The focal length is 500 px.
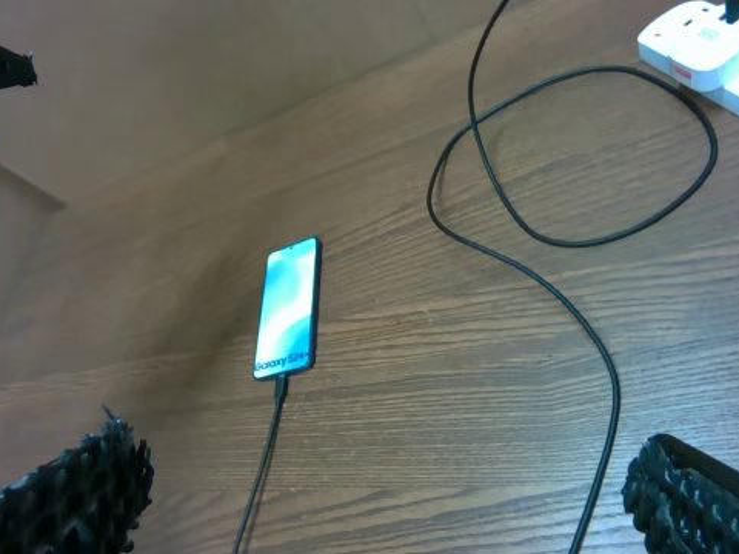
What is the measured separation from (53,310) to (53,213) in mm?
300

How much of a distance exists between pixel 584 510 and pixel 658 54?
382 mm

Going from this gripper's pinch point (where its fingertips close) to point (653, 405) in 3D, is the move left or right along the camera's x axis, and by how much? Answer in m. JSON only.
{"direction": "right", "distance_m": 0.186}

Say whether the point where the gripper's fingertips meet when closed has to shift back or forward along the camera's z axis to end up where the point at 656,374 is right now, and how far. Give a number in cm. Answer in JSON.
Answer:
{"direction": "forward", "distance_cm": 23.7}

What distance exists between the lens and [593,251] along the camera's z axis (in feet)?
1.30

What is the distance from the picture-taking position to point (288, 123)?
737 mm

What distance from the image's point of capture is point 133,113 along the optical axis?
803 millimetres

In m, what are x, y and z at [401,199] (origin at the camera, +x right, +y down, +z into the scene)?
(0.035, -0.085, 0.543)

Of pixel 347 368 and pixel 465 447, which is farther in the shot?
pixel 347 368

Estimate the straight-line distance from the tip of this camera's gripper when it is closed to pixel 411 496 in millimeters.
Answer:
325

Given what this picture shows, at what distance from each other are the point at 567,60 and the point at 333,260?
325 millimetres

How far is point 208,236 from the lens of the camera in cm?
71.2

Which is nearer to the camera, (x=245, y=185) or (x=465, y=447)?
(x=465, y=447)

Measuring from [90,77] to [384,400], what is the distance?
661 millimetres

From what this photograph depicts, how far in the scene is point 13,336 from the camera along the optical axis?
2.940 ft

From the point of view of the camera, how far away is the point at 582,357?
14.34 inches

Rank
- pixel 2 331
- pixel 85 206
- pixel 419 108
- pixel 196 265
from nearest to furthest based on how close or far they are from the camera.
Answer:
pixel 419 108 < pixel 196 265 < pixel 2 331 < pixel 85 206

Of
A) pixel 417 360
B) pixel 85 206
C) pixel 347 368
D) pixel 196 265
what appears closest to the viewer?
pixel 417 360

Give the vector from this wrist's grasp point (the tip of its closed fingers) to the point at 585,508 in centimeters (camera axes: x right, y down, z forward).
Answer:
(13.6, 11.7, 22.3)

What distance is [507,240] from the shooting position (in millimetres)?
446

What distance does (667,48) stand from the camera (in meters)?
0.41

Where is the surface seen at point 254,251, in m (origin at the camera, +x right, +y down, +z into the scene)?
(-0.143, -0.032, 0.638)

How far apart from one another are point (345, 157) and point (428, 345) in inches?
11.53

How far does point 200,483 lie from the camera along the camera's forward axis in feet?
1.68

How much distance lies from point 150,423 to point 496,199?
0.46m

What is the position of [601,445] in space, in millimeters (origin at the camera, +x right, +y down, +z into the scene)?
(159, 115, 332)

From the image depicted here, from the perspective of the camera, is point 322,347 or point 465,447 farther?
point 322,347
